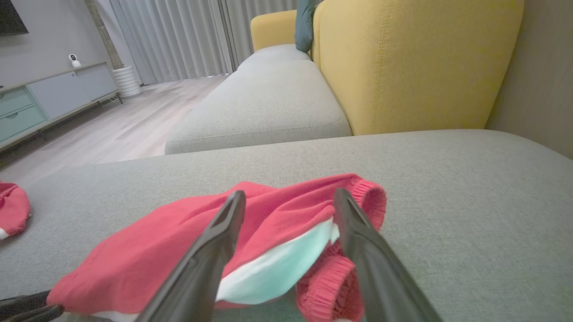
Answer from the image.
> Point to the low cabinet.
(45, 98)
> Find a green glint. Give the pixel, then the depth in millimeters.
Green glint not visible.
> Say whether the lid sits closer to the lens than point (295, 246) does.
Not in this picture.
